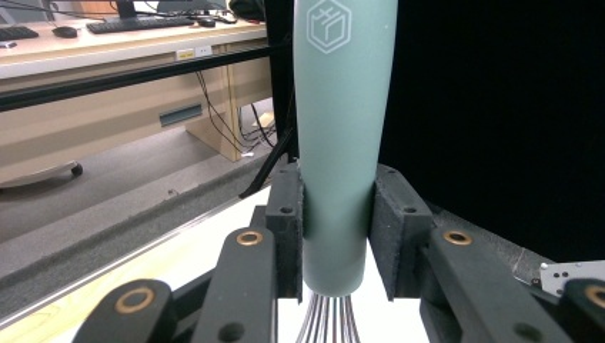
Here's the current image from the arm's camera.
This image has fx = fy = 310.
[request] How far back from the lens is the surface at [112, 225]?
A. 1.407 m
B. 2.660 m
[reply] A. 1.407 m
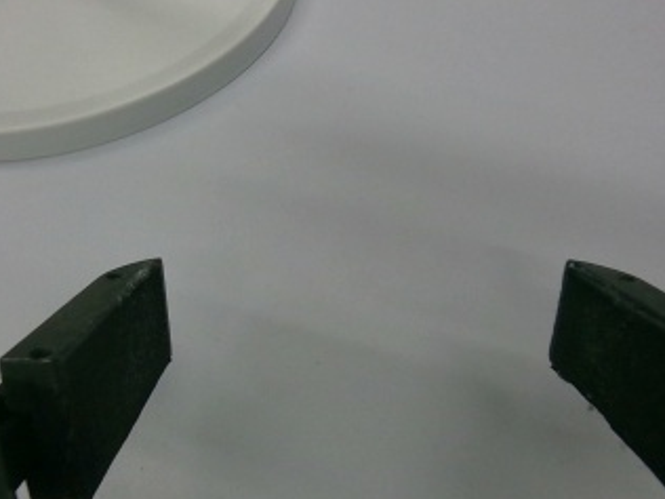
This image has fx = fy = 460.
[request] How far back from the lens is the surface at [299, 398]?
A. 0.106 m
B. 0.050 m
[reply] A. 0.106 m
